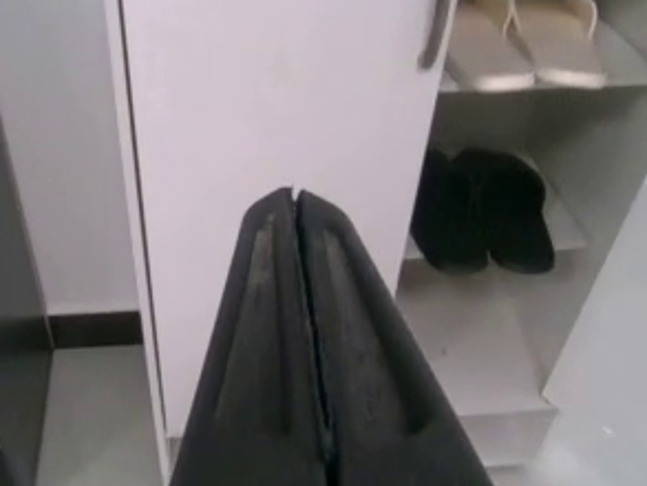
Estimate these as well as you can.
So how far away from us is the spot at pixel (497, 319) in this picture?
1.039 metres

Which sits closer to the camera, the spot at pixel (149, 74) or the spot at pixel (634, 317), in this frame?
the spot at pixel (149, 74)

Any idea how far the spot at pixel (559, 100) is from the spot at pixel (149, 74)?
0.551 metres

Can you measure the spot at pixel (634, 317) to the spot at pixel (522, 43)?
0.317 metres

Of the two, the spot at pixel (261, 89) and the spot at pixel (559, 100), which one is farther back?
the spot at pixel (559, 100)

